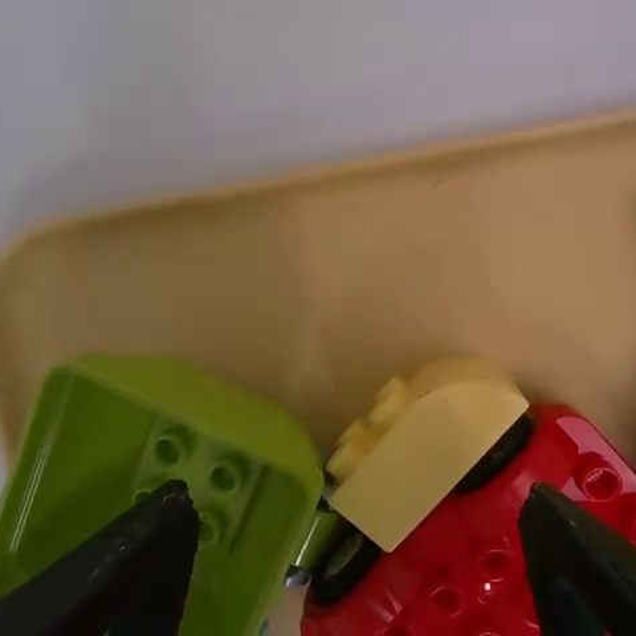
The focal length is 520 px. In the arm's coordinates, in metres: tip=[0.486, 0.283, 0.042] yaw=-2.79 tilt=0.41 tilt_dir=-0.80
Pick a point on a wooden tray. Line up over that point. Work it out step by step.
Wooden tray: pixel (249, 265)
Going straight down, the gripper lands at: (375, 461)
Gap right in the image ≈ -0.038 m
Gap up in the image ≈ 0.046 m
Image right, in the arm's axes = (cos(yaw), sin(yaw)) = (cos(-2.79), sin(-2.79)) = (-0.939, -0.344)
Image up, in the arm's axes = (-sin(yaw), cos(yaw)) = (0.344, -0.939)
Move = gap right * image right + gap up * image up = -0.038 * (-0.939, -0.344) + 0.046 * (0.344, -0.939) = (0.052, -0.030) m
Target = tip + move = (0.486, 0.283) + (0.052, -0.030) = (0.538, 0.253) m
Length of the move = sqrt(0.052^2 + (-0.030)^2) = 0.060 m
Lined up before the move (within 0.02 m)? 0.060 >= 0.02, so no
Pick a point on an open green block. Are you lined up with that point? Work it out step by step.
Open green block: pixel (277, 424)
Going straight down, the gripper lands at: (375, 461)
Gap right in the image ≈ -0.025 m
Gap up in the image ≈ 0.006 m
Image right, in the arm's axes = (cos(yaw), sin(yaw)) = (cos(-2.79), sin(-2.79)) = (-0.939, -0.344)
Image up, in the arm's axes = (-sin(yaw), cos(yaw)) = (0.344, -0.939)
Move = gap right * image right + gap up * image up = -0.025 * (-0.939, -0.344) + 0.006 * (0.344, -0.939) = (0.026, 0.003) m
Target = tip + move = (0.486, 0.283) + (0.026, 0.003) = (0.512, 0.286) m
Length of the move = sqrt(0.026^2 + 0.003^2) = 0.026 m
Lined up (within 0.02 m)? 0.026 >= 0.02, so no
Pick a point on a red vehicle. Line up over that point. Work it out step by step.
Red vehicle: pixel (475, 571)
Going straight down, the gripper lands at: (375, 461)
Gap right in the image ≈ 0.024 m
Gap up in the image ≈ -0.027 m
Image right, in the arm's axes = (cos(yaw), sin(yaw)) = (cos(-2.79), sin(-2.79)) = (-0.939, -0.344)
Image up, in the arm's axes = (-sin(yaw), cos(yaw)) = (0.344, -0.939)
Move = gap right * image right + gap up * image up = 0.024 * (-0.939, -0.344) + (-0.027) * (0.344, -0.939) = (-0.032, 0.017) m
Target = tip + move = (0.486, 0.283) + (-0.032, 0.017) = (0.454, 0.300) m
Length of the move = sqrt((-0.032)^2 + 0.017^2) = 0.036 m
Lined up before the move (within 0.02 m)? 0.036 >= 0.02, so no
